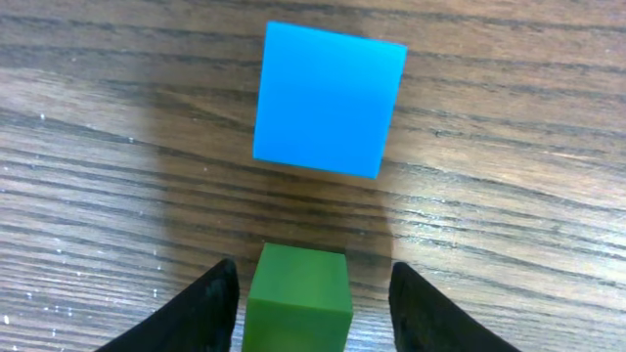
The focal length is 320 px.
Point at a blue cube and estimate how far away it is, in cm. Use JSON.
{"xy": [331, 73], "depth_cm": 6.1}
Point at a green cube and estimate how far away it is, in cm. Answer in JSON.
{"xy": [298, 312], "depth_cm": 7.5}
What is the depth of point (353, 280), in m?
0.10
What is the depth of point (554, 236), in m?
0.10
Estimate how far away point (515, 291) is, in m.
0.10
